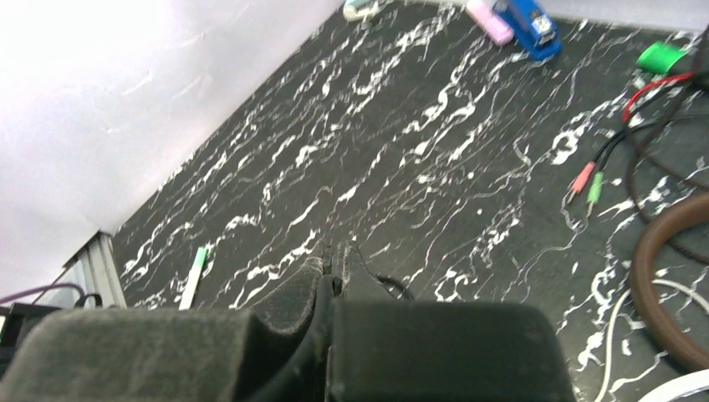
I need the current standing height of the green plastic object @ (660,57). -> 0.016m
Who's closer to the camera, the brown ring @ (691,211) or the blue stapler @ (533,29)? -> the brown ring
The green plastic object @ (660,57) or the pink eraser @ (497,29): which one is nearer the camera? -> the green plastic object
